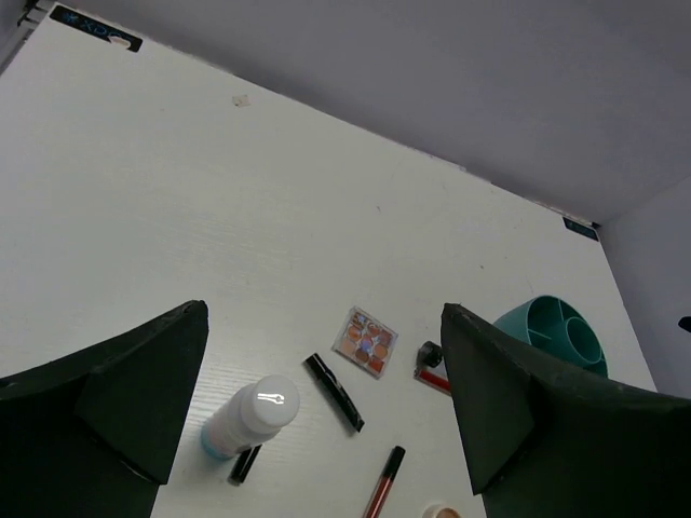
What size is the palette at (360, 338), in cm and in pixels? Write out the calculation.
Physical size ≈ 7.1 cm
Opposite edges: (343, 327), (389, 356)
Apparent size = √((389 − 343)² + (356 − 327)²) = 54 px
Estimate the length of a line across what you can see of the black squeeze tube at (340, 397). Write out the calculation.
Physical size ≈ 9.6 cm
Opposite edges: (309, 356), (362, 426)
Apparent size = √((362 − 309)² + (426 − 356)²) = 88 px
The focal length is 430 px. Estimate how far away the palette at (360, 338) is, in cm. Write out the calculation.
Depth = focal length × physical size / apparent size = 430 × 7.1 / 54 = 56.5 cm
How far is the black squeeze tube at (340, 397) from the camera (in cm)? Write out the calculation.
Depth = focal length × physical size / apparent size = 430 × 9.6 / 88 = 46.9 cm
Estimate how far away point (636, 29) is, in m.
0.621
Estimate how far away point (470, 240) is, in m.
0.733
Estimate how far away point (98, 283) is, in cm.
42.6
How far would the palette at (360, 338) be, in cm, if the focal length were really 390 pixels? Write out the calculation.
Depth = focal length × physical size / apparent size = 390 × 7.1 / 54 = 51.3 cm
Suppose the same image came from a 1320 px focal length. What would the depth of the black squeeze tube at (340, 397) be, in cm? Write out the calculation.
Depth = focal length × physical size / apparent size = 1320 × 9.6 / 88 = 144.0 cm
